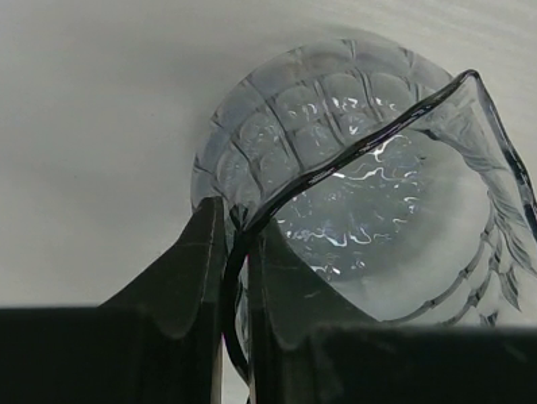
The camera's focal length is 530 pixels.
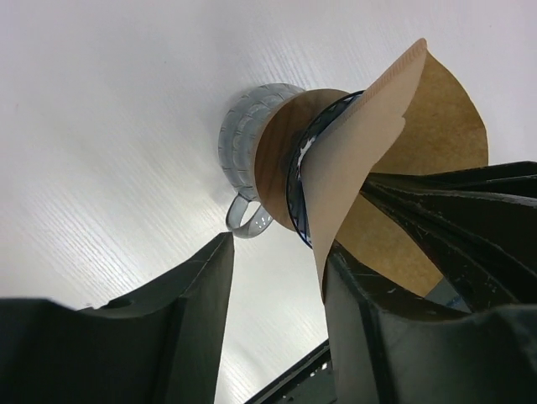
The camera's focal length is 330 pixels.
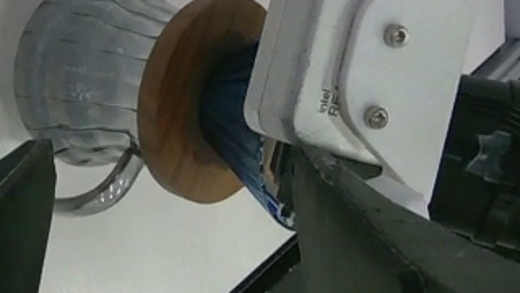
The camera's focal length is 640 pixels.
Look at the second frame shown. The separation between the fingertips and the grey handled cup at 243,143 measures 13.4 centimetres.
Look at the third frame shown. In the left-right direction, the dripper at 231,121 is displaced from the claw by 2.5 centimetres to the right.
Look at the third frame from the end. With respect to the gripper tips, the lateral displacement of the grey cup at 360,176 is 4.4 centimetres to the right.
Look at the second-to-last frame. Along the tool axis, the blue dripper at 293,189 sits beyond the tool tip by 3.5 centimetres.
